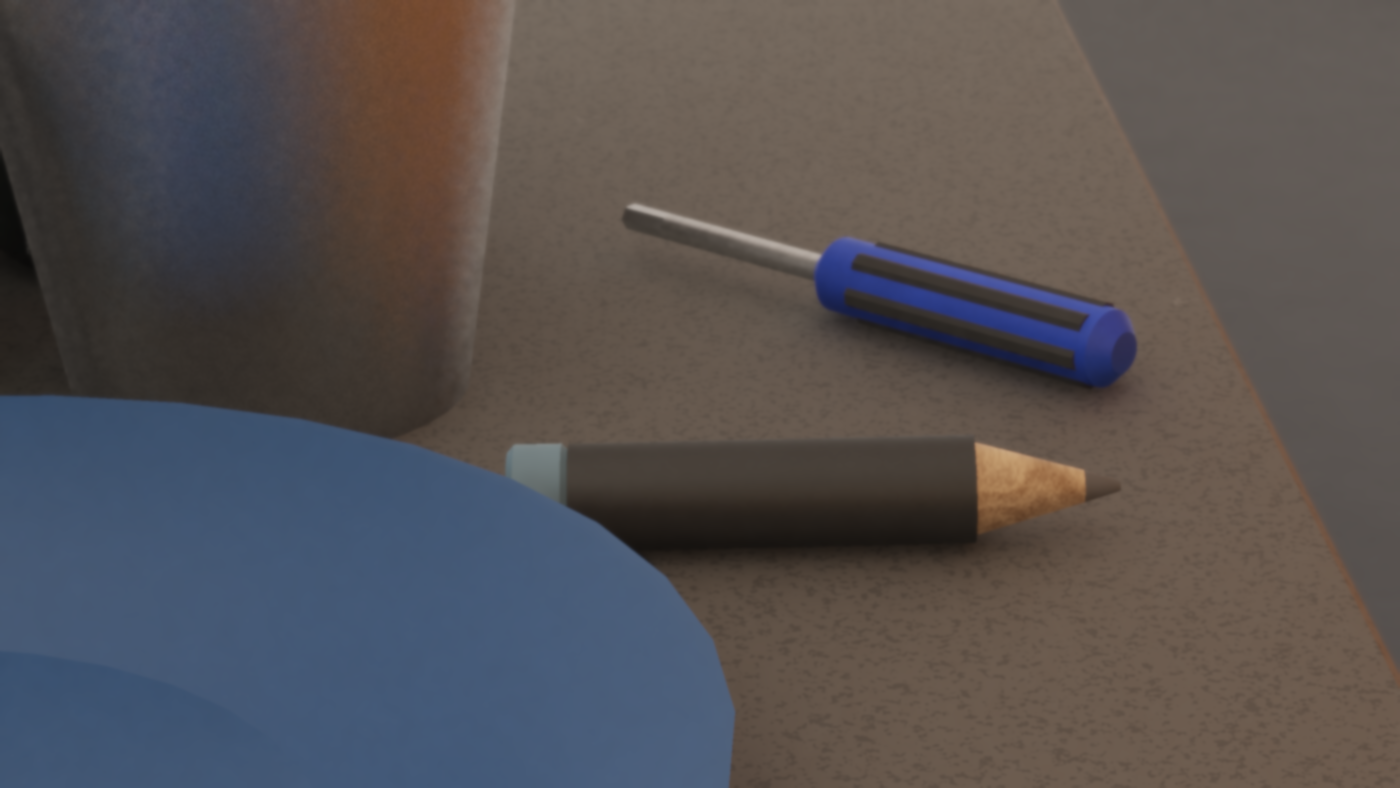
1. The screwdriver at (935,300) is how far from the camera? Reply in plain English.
The depth is 565 millimetres.
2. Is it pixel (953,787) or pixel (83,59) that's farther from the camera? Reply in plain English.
I think pixel (83,59).
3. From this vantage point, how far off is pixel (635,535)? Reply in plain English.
About 491 millimetres from the camera.
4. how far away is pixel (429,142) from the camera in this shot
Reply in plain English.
I'd estimate 521 millimetres.
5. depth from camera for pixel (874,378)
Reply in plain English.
Around 560 millimetres.
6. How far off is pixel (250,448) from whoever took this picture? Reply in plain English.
About 487 millimetres from the camera.
